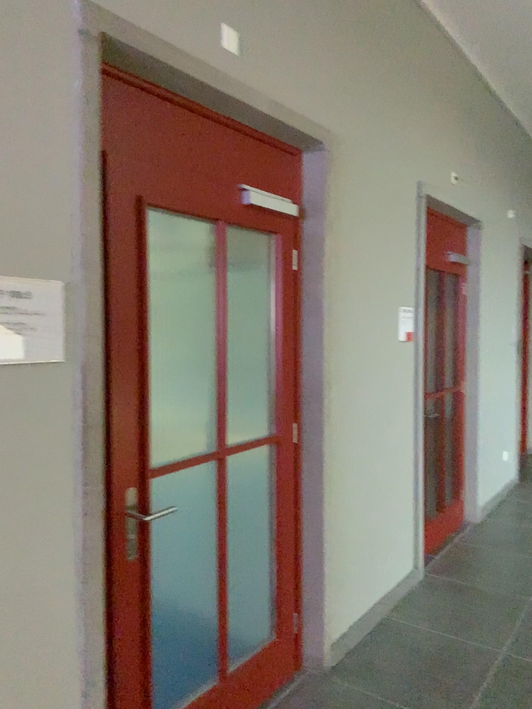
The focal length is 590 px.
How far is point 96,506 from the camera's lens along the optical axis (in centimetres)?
164

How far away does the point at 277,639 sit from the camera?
263 cm

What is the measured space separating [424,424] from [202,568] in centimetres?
226

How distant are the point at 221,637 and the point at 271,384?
1.09 m

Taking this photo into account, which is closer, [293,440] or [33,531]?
[33,531]

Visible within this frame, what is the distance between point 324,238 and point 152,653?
1.80 m

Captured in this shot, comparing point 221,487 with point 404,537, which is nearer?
point 221,487

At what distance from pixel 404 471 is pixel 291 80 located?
2.28 metres

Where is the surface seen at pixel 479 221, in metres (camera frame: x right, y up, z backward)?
(1.71, 1.00, -4.69)

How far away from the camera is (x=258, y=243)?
2748 millimetres

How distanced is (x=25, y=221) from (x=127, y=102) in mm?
608

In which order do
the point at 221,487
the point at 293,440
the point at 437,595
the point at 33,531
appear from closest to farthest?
the point at 33,531 → the point at 221,487 → the point at 293,440 → the point at 437,595

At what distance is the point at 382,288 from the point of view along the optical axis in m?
3.26

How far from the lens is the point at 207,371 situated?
217cm

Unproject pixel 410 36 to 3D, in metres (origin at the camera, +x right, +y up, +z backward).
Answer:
(0.86, 1.84, -3.49)

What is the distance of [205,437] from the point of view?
2.16 metres

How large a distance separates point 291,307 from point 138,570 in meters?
1.32

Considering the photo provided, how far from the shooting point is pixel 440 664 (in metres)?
2.75

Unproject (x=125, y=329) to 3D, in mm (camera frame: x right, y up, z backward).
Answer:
(-433, 53, -1816)

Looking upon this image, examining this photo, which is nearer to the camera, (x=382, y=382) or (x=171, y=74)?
(x=171, y=74)

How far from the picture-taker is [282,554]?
9.04 feet

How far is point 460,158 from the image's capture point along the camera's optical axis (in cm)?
430

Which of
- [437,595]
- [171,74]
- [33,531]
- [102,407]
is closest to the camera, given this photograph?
[33,531]
